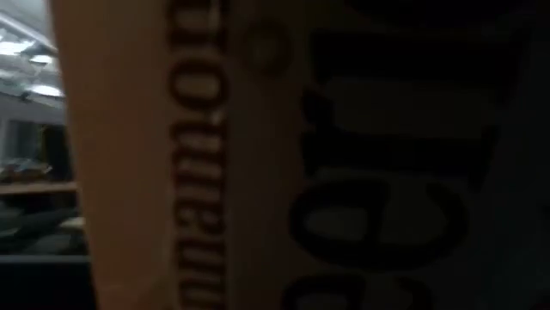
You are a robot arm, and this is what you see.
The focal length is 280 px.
The z-distance from the camera to pixel (40, 147) is 4.3 m.
In the depth comparison of pixel (14, 228) and pixel (39, 141), the closer one is pixel (14, 228).
Measured from the camera, pixel (31, 234) is 3.0 m away.
Between pixel (71, 227) and pixel (13, 129), the object deeper in the scene is pixel (13, 129).
Pixel (24, 191) is at a depth of 2.9 m.
A string stretched from pixel (31, 234) to pixel (71, 227) would measure 0.7 m.
As the crow flies, pixel (39, 141) to pixel (40, 147) is 0.1 m.
